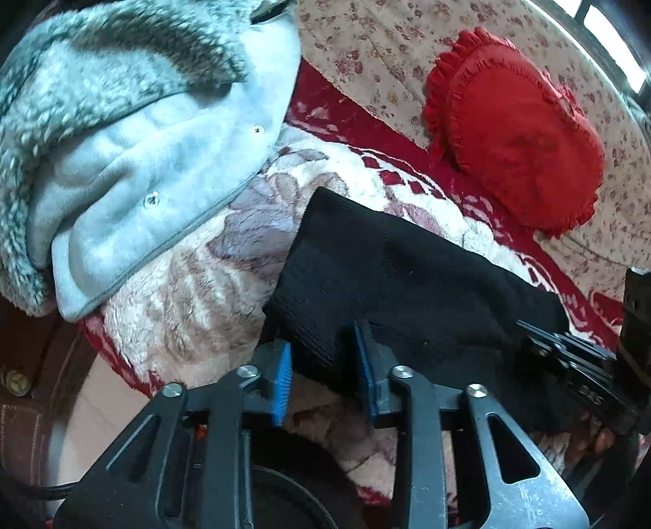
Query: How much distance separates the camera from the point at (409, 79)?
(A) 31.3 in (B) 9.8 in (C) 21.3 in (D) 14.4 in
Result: D
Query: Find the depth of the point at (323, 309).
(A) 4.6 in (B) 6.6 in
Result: A
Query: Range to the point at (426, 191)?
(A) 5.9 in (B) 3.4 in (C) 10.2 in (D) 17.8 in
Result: C
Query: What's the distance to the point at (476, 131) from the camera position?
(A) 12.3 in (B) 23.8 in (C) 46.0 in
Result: A
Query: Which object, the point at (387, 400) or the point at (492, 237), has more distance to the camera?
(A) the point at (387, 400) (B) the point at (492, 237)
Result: B
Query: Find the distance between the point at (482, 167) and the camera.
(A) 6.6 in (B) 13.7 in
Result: B
